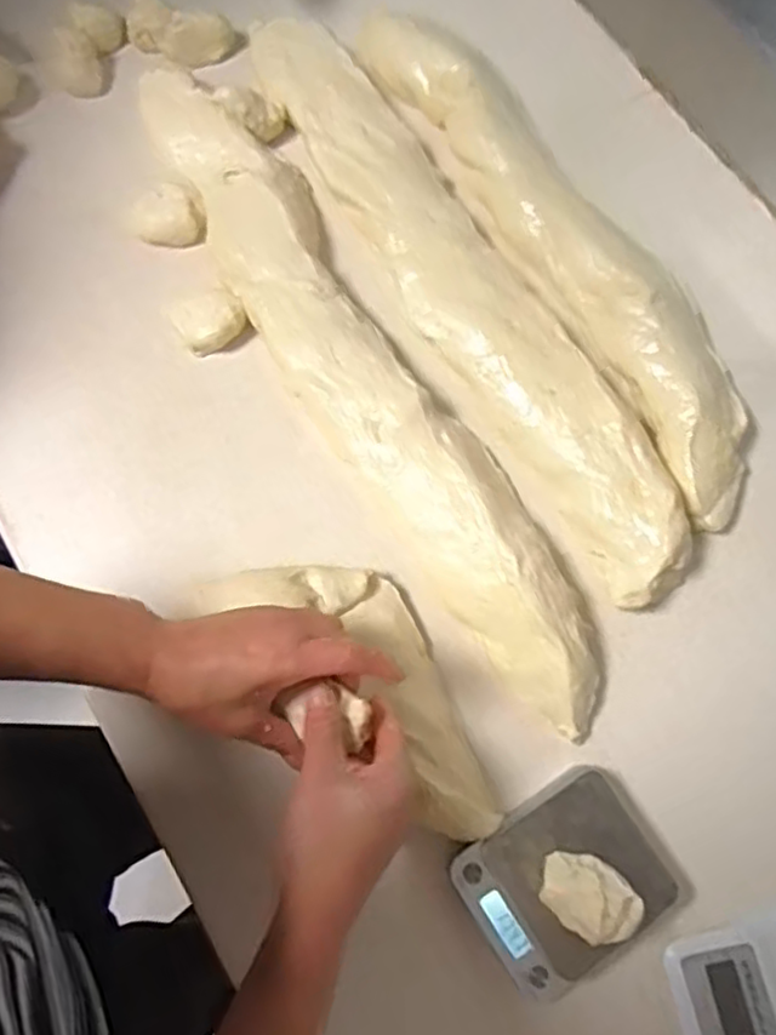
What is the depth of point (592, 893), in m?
0.480
